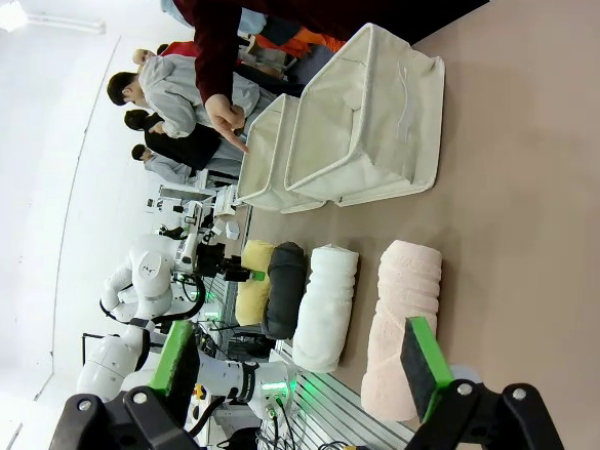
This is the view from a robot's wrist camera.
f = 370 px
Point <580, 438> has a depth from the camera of 23 centimetres.
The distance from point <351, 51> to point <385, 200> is 25 centimetres.
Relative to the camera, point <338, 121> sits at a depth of 74 centimetres.
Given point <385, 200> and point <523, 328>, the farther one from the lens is point <385, 200>.
